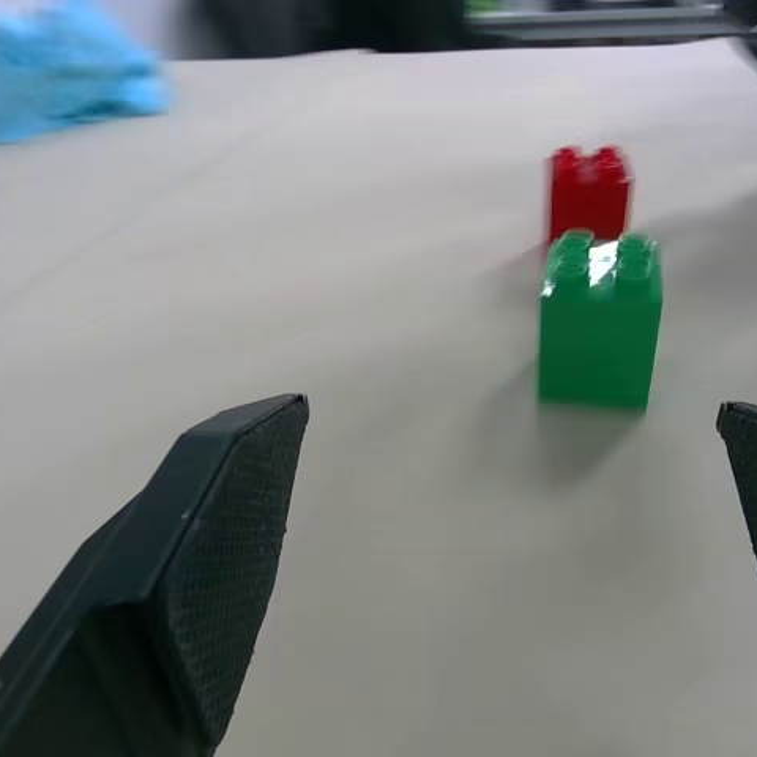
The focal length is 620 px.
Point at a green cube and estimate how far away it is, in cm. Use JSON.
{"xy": [603, 287], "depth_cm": 17.1}
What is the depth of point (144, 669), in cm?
5.9
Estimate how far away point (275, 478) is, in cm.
8.4
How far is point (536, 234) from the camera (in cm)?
28.7
